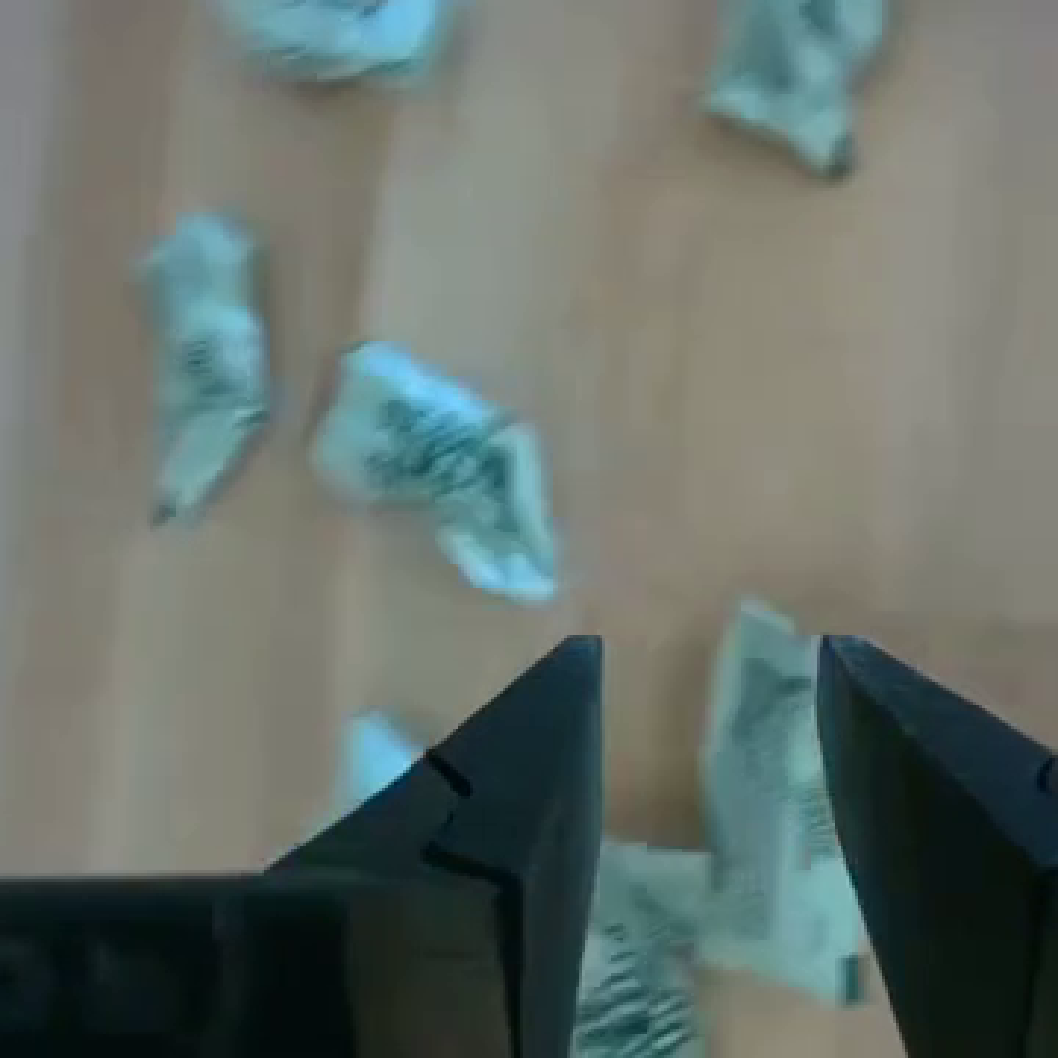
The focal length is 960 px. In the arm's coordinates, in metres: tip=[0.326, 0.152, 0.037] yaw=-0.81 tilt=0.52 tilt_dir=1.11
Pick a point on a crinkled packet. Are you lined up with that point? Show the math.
Crinkled packet: pixel (198, 265)
Going straight down, the gripper lands at: (760, 678)
Gap right in the picture ≈ -0.096 m
Gap up in the picture ≈ 0.070 m
Picture right, in the arm's axes = (cos(yaw), sin(yaw)) = (cos(-0.81), sin(-0.81)) = (0.689, -0.724)
Picture up, in the arm's axes = (-sin(yaw), cos(yaw)) = (0.724, 0.689)
Move = gap right × picture right + gap up × picture up = -0.096 × (0.689, -0.724) + 0.070 × (0.724, 0.689) = (-0.015, 0.118) m
New position = tip + move = (0.326, 0.152) + (-0.015, 0.118) = (0.311, 0.270) m
Distance to move = √((-0.015)² + 0.118²) = 0.119 m
Lined up (within 0.02 m)? 0.119 ≥ 0.02, so no
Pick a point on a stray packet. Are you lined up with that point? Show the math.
Stray packet: pixel (800, 45)
Going straight down, the gripper lands at: (760, 678)
Gap right in the picture ≈ 0.009 m
Gap up in the picture ≈ 0.099 m
Picture right, in the arm's axes = (cos(yaw), sin(yaw)) = (cos(-0.81), sin(-0.81)) = (0.689, -0.724)
Picture up, in the arm's axes = (-sin(yaw), cos(yaw)) = (0.724, 0.689)
Move = gap right × picture right + gap up × picture up = 0.009 × (0.689, -0.724) + 0.099 × (0.724, 0.689) = (0.078, 0.062) m
New position = tip + move = (0.326, 0.152) + (0.078, 0.062) = (0.404, 0.214) m
Distance to move = √(0.078² + 0.062²) = 0.100 m
Lined up (within 0.02 m)? 0.100 ≥ 0.02, so no
